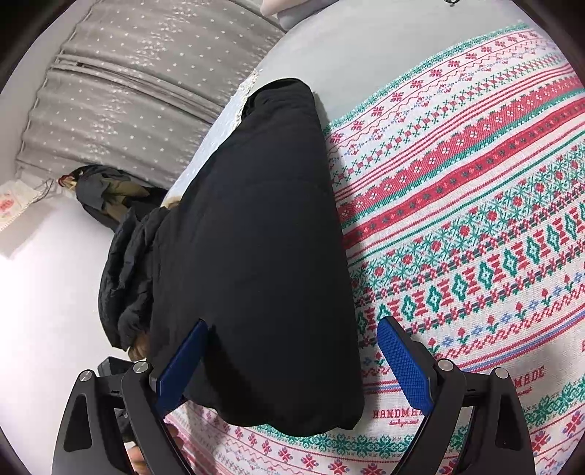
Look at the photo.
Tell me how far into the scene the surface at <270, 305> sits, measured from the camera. The surface at <270, 305> sits about 4.8 in away.
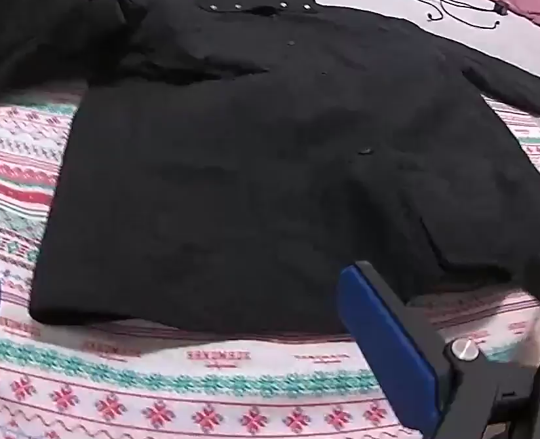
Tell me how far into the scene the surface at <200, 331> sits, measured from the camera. The surface at <200, 331> sits about 9.7 in away.
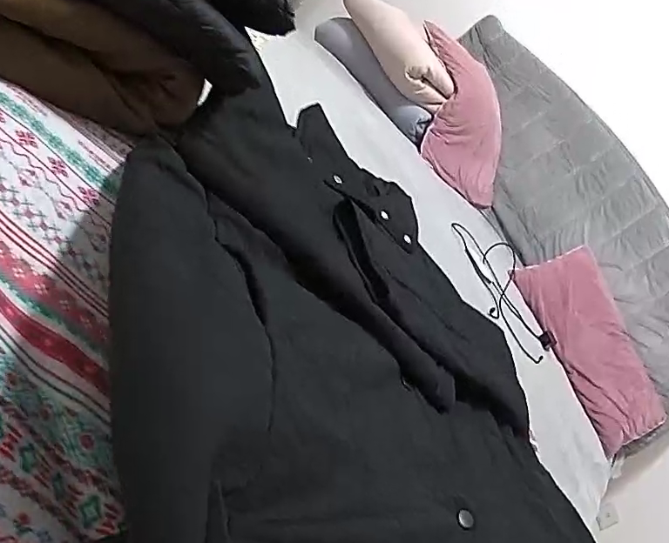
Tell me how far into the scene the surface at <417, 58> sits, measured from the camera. The surface at <417, 58> sits about 65.4 in away.
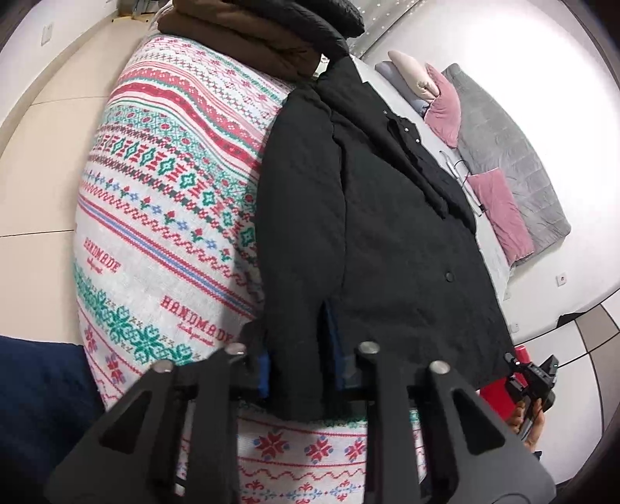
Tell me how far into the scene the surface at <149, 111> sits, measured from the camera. The surface at <149, 111> sits about 5.4 in away.
